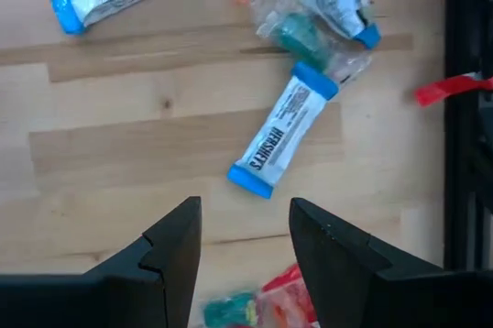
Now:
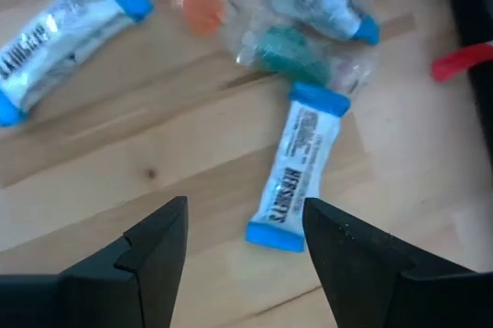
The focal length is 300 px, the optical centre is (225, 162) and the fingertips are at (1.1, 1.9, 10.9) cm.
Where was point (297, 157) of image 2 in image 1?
[284, 120]
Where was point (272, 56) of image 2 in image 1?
[286, 36]
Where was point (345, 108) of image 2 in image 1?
[333, 94]
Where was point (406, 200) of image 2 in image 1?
[365, 187]
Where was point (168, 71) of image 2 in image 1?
[202, 26]
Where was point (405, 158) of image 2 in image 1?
[373, 152]
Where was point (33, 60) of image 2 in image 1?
out of view
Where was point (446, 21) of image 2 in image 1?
[438, 49]
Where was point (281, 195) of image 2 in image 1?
[264, 148]
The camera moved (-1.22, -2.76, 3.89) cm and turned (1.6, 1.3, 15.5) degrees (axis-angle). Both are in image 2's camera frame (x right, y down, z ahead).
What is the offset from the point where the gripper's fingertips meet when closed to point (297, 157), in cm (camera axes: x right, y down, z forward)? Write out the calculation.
In image 1: (284, 120)
Lens distortion: small
Without the rotation = (284, 120) rotated by (-1.6, -1.3, -15.5) degrees = (265, 115)
Parallax in y = 115 − 157 = -42 px
Pixels from centre = 115 − 162 = -47 px
Depth = (focal length × move down − pixels from centre × move ahead) / parallax = (300 × (-2.76) − (-47) × 3.89) / (-42) = (-828 − (-182.83)) / (-42) = -645.17 / (-42) = 15.4 cm
Right of the camera = (x − centre x) × depth / focal length = (297 − 225) × 15.4 / 300 = 3.7 cm
Down from the camera = (y − centre y) × depth / focal length = (157 − 162) × 15.4 / 300 = -0.3 cm
From the fingertips = (right, down, depth) − fingertips = (3.7, -0.3, 15.4) − (1.1, 1.9, 10.9) = (2.6, -2.2, 4.5) cm
If I closed now, would that point be between the fingertips? no
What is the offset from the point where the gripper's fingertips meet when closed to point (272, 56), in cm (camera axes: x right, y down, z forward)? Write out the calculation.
In image 1: (286, 36)
Lens distortion: small
Without the rotation = (286, 36) rotated by (-1.6, -1.3, -15.5) degrees = (244, 35)
Parallax in x = 244 − 272 = -28 px
Pixels from centre = 244 − 225 = 19 px
Depth = (focal length × move right − pixels from centre × move ahead) / parallax = (300 × (-1.22) − 19 × 3.89) / (-28) = (-366 − 73.91) / (-28) = -439.91 / (-28) = 15.7 cm
Right of the camera = (x − centre x) × depth / focal length = (272 − 225) × 15.7 / 300 = 2.5 cm
Down from the camera = (y − centre y) × depth / focal length = (56 − 162) × 15.7 / 300 = -5.5 cm
From the fingertips = (right, down, depth) − fingertips = (2.5, -5.5, 15.7) − (1.1, 1.9, 10.9) = (1.4, -7.4, 4.8) cm
If I closed now, would that point be between the fingertips? no
